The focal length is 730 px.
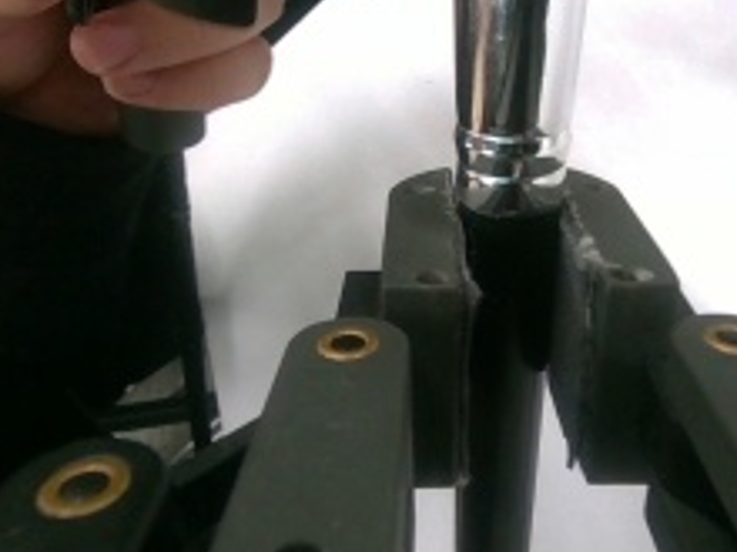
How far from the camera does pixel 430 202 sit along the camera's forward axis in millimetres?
98

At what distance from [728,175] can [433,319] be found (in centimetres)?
15.6

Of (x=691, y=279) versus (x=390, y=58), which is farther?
(x=390, y=58)

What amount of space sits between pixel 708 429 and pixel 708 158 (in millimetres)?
167

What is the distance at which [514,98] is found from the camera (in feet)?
0.269

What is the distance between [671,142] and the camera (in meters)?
0.217

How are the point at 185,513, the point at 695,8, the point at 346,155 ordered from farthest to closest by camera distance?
the point at 346,155 > the point at 695,8 > the point at 185,513

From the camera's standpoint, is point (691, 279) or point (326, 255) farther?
point (326, 255)

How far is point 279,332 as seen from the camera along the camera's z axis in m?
0.306

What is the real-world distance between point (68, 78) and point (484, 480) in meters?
0.203

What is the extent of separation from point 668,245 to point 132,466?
17.2 centimetres

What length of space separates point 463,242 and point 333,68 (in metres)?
0.351

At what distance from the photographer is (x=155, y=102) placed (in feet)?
0.672

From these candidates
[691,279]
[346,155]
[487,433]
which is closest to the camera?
[487,433]

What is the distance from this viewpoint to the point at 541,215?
3.49 inches

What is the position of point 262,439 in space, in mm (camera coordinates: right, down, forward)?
(-8, 13, 61)

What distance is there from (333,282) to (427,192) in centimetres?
20.0

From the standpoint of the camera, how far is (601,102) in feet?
0.820

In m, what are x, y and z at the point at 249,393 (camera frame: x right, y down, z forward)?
(-0.046, 0.046, 0.297)

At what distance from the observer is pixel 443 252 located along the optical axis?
0.084 meters

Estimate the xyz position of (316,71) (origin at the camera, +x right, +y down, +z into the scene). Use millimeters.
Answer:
(-30, -121, 434)

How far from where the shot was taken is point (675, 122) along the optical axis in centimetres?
22.1

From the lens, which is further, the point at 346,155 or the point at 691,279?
the point at 346,155
